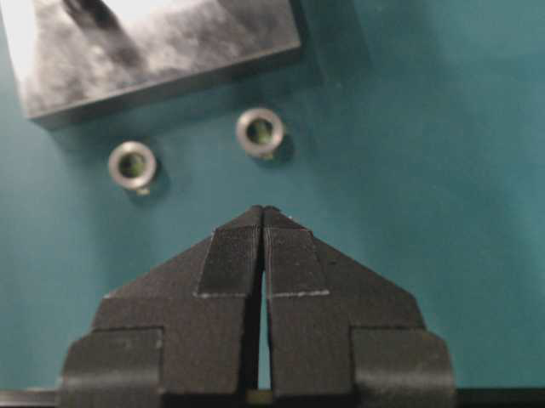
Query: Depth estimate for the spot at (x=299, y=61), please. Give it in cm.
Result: 31.0 cm
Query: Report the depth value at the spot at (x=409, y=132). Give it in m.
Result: 0.302 m
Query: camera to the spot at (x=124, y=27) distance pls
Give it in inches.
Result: 11.5 in
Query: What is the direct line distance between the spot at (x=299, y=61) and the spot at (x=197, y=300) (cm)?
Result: 24.4 cm
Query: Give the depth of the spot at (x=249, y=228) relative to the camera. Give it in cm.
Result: 13.1 cm
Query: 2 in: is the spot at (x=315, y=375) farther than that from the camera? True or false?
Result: True
